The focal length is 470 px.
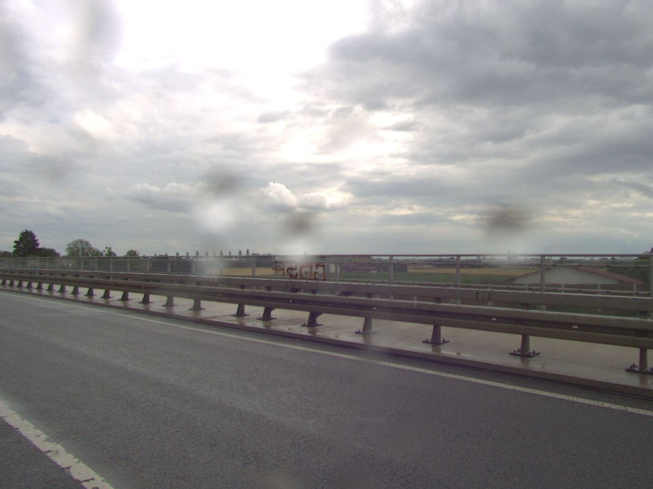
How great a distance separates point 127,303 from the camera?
13.1m

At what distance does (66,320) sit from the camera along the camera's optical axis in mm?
10666

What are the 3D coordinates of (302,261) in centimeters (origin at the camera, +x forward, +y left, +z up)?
(1356, 69, -48)

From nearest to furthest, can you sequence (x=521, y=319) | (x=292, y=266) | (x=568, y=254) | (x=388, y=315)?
1. (x=521, y=319)
2. (x=388, y=315)
3. (x=568, y=254)
4. (x=292, y=266)

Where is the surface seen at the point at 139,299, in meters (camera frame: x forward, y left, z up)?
(14.43, 5.72, -1.65)

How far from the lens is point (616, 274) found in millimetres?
8202

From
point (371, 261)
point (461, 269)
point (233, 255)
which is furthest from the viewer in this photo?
point (233, 255)

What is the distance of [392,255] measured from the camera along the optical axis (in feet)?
37.8

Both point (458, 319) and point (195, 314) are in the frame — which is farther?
point (195, 314)

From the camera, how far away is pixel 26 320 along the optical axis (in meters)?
10.8

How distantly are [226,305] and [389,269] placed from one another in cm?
436

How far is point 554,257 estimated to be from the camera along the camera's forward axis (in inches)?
353

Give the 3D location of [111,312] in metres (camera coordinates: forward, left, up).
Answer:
(11.76, 5.35, -1.66)

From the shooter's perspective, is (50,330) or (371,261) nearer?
(50,330)

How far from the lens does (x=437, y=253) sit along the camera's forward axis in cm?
1059

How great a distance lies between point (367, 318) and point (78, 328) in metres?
6.01

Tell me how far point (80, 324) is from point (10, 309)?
4.44 m

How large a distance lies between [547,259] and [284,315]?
5.48 meters

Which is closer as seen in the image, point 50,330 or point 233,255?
point 50,330

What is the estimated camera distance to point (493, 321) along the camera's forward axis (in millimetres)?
6098

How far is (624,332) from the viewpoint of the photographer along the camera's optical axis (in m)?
5.07

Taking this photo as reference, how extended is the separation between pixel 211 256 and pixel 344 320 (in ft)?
28.6

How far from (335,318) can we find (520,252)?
13.0 ft
